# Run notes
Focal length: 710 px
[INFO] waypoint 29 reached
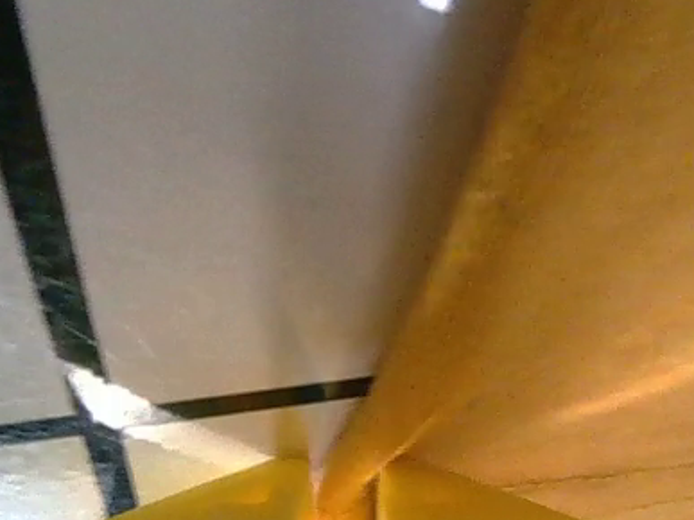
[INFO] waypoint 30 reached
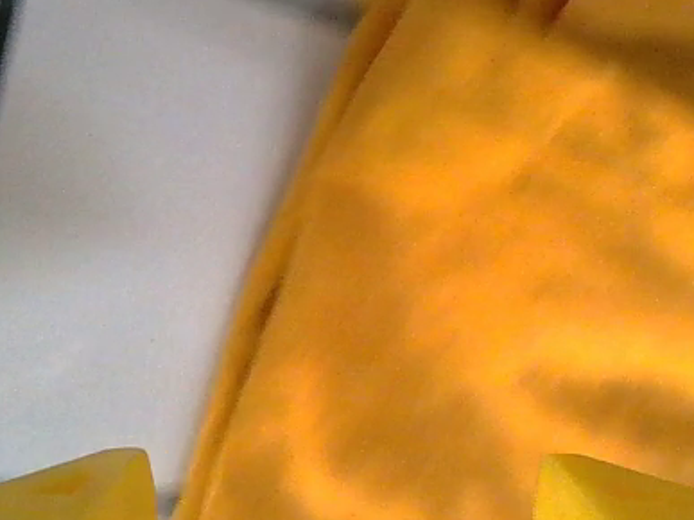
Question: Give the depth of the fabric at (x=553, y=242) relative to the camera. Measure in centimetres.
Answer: 15.4 cm

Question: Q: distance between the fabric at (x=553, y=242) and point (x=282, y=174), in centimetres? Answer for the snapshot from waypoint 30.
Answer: 6.1 cm

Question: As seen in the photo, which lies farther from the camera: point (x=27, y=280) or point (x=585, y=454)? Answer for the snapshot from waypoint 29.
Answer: Point (x=585, y=454)

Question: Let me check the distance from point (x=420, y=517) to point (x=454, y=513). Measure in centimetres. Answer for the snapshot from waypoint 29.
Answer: 0.4 cm

